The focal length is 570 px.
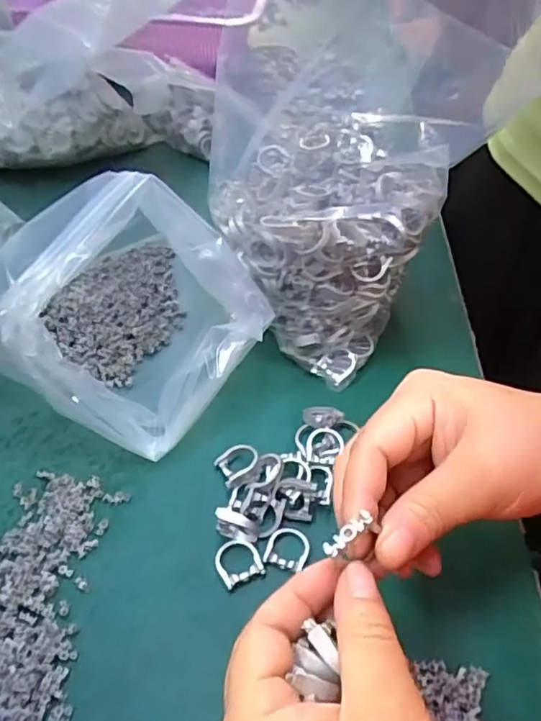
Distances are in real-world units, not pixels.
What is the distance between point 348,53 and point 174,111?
1.017ft

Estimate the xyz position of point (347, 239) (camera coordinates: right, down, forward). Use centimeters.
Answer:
(4.4, -6.9, 32.5)

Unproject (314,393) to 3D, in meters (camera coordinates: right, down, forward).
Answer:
(0.029, 0.021, 0.375)

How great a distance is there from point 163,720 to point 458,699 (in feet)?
0.433

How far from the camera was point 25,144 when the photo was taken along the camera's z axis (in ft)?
1.614

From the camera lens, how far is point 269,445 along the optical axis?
34.9 centimetres

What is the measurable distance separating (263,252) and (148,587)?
0.200m

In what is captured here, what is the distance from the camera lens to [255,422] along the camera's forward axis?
0.361 meters

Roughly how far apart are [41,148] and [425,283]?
0.346 meters

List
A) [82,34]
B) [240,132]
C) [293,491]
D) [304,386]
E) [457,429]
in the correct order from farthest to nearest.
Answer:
[240,132]
[82,34]
[304,386]
[293,491]
[457,429]

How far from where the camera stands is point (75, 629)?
27.4 centimetres

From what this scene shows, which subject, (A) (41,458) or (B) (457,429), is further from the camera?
(A) (41,458)

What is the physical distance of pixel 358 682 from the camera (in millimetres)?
176

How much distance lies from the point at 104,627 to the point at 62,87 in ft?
1.381

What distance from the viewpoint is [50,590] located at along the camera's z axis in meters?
0.284

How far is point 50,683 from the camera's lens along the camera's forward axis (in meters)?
0.256

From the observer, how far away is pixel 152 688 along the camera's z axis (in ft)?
0.854

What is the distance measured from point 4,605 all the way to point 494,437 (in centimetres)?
23.9

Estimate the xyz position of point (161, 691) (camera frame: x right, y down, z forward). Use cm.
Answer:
(-5.0, 15.0, 26.0)

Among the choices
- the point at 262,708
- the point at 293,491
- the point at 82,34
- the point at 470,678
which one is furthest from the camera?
the point at 82,34

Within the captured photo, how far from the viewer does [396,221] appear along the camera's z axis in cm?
33.1

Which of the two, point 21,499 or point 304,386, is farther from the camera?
point 304,386

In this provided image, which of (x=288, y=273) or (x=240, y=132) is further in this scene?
(x=240, y=132)
